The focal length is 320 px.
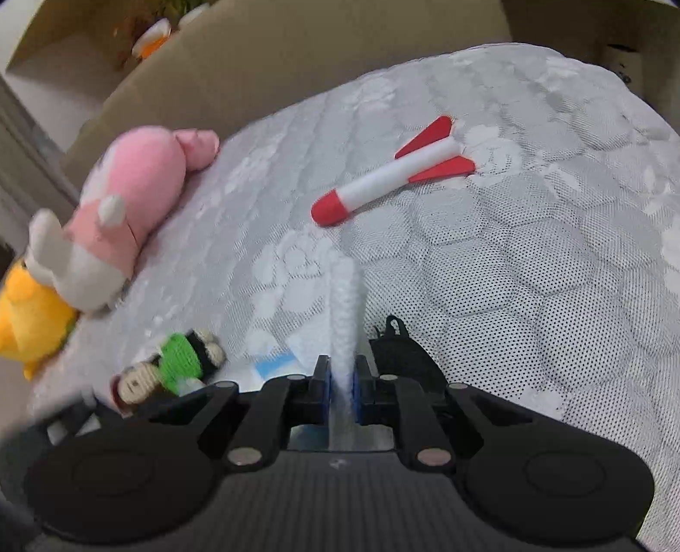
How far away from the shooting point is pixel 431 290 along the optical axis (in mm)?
248

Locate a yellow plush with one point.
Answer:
(27, 316)

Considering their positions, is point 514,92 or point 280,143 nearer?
point 514,92

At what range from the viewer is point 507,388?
180mm

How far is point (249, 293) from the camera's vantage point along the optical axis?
1.116 ft

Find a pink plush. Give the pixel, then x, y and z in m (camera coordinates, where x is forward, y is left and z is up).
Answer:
[135, 190], at (0.485, 0.368, 0.158)

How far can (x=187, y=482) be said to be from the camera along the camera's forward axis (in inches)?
1.75

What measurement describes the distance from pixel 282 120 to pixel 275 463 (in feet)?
2.303

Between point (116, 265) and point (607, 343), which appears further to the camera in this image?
point (116, 265)

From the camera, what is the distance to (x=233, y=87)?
672mm

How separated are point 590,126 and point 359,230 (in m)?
0.295

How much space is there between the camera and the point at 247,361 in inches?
11.25

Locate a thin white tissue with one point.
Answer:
(345, 307)

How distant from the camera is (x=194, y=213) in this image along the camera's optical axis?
1.797 feet

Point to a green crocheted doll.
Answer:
[174, 364]

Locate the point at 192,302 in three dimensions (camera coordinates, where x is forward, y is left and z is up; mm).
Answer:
(382, 188, -33)

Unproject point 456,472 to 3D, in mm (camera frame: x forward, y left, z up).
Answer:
(52, -23, -38)

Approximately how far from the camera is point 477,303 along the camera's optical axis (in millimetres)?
224

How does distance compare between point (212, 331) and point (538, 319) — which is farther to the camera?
point (212, 331)

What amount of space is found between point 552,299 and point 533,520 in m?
0.204

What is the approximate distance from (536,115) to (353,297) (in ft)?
1.159

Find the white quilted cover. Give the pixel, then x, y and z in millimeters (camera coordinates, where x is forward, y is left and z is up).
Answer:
(533, 255), at (220, -152, 17)
